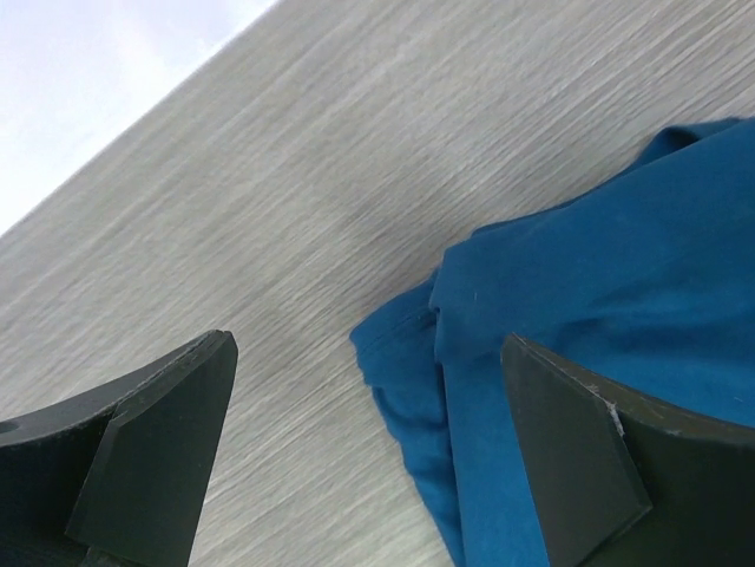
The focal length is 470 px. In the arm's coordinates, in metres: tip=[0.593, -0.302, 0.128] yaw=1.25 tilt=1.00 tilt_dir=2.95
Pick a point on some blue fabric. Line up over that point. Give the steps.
Blue fabric: pixel (673, 300)
Spot straight below the gripper: (399, 340)
Gap right in the image ≈ 0.117 m
Gap up in the image ≈ 0.017 m
Image right, in the arm's axes = (cos(yaw), sin(yaw)) = (cos(1.25), sin(1.25)) = (0.315, 0.949)
Image up, in the arm's axes = (-sin(yaw), cos(yaw)) = (-0.949, 0.315)
Move = gap right × image right + gap up × image up = 0.117 × (0.315, 0.949) + 0.017 × (-0.949, 0.315) = (0.021, 0.116) m
New position = tip + move = (0.593, -0.302) + (0.021, 0.116) = (0.614, -0.186) m
Distance to move = √(0.021² + 0.116²) = 0.118 m
Lined up already (within 0.02 m)? 0.118 ≥ 0.02, so no
